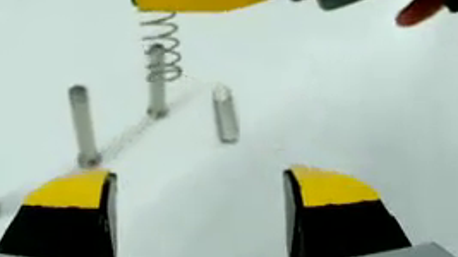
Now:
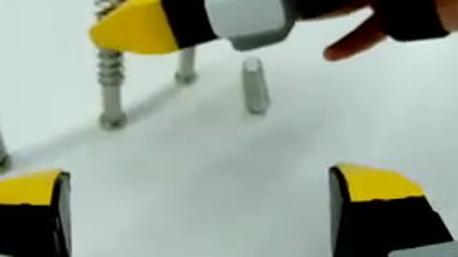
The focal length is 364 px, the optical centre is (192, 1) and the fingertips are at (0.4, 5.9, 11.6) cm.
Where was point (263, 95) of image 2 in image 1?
[234, 124]
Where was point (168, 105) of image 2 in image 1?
[142, 140]
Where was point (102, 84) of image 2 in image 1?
[76, 125]
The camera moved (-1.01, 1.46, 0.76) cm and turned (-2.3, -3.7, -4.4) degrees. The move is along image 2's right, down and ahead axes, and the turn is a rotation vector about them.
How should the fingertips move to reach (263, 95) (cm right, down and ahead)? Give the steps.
In image 1: (234, 124)
Lens distortion: too large to triangulate
Depth: about 24.3 cm
Right of the camera: about 4.9 cm
Down from the camera: about 6.5 cm
Offset = (right, down, depth) - fingertips = (4.9, 6.5, 24.3) - (0.4, 5.9, 11.6) = (4.5, 0.6, 12.7) cm
Would closing now pinch that exact spot? no
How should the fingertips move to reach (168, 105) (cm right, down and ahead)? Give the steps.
In image 1: (142, 140)
Lens distortion: too large to triangulate
Depth: about 23.7 cm
Right of the camera: about -1.6 cm
Down from the camera: about 7.0 cm
Offset = (right, down, depth) - fingertips = (-1.6, 7.0, 23.7) - (0.4, 5.9, 11.6) = (-2.0, 1.1, 12.1) cm
Would closing now pinch that exact spot? no
